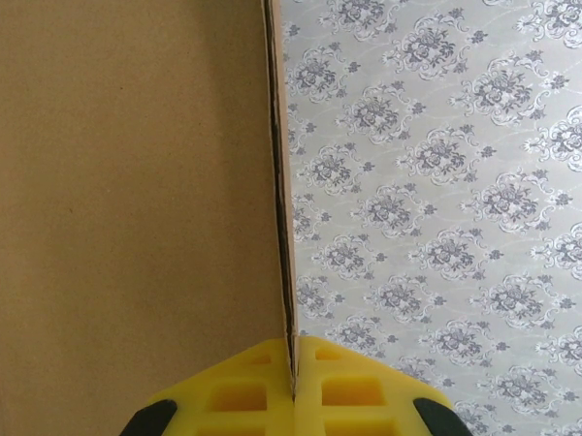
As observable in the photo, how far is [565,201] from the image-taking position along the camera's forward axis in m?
0.39

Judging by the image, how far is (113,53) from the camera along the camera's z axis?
0.12m

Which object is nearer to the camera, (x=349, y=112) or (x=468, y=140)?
(x=468, y=140)

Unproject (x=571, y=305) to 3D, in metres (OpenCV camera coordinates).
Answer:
(0.303, 0.095, 0.407)

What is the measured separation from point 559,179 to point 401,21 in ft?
0.76

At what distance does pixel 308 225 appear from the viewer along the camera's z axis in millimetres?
510

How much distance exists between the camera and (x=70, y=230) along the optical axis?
13.3 cm

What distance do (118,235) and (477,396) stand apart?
0.51 m

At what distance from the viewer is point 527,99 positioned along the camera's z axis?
374 millimetres

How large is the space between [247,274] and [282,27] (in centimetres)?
41.6

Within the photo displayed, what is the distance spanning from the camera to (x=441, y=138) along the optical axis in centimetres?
41.5

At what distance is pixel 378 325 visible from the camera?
1.669 ft

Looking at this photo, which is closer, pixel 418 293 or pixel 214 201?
pixel 214 201

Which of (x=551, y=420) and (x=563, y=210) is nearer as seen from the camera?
(x=563, y=210)

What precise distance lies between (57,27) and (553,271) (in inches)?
18.65

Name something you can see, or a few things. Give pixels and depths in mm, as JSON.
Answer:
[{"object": "floral-patterned wall", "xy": [443, 174], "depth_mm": 425}]

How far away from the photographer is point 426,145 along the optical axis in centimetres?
42.4

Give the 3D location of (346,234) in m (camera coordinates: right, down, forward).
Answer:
(0.072, 0.022, 0.492)
